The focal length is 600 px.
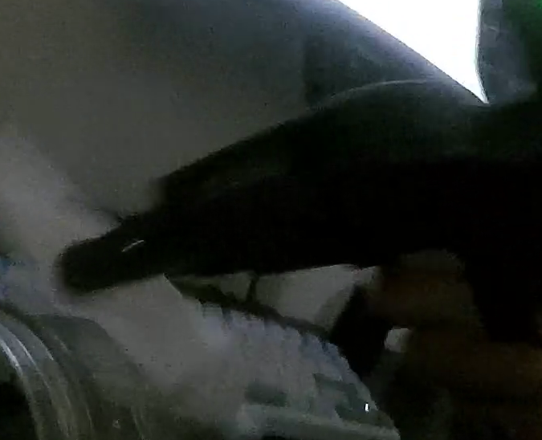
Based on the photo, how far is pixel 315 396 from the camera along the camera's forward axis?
1.425ft

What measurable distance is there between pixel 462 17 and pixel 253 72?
0.264 meters

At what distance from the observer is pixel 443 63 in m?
0.436

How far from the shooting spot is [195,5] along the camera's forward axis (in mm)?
591

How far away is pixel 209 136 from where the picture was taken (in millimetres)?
639

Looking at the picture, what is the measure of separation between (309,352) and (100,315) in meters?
0.334

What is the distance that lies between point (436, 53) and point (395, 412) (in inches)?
12.74

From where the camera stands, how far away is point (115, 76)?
1.886 ft

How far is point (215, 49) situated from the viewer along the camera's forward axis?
61.4 cm

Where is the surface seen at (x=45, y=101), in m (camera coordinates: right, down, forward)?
(-0.211, -0.120, 0.551)

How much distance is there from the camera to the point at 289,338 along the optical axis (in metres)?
0.507

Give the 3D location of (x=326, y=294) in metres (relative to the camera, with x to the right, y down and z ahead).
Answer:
(0.065, 0.086, 0.707)

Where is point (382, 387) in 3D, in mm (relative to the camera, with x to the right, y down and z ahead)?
(115, 167, 598)

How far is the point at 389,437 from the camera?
446 millimetres

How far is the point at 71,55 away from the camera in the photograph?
1.800 feet
